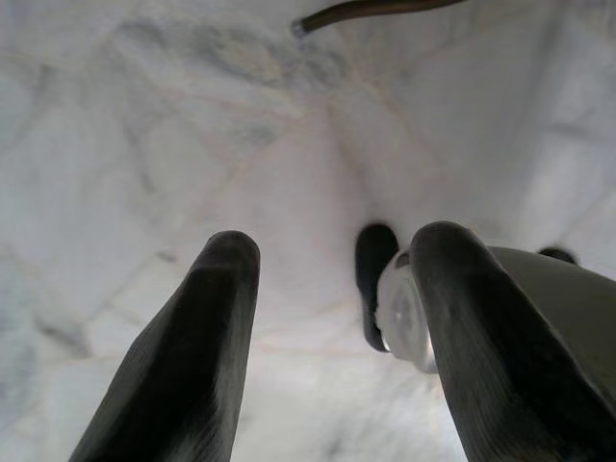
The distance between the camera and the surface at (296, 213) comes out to 633 mm.
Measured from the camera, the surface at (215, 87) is 636 mm away.
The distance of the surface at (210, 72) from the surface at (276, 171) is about 195 mm.
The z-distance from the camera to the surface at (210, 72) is 636 mm.
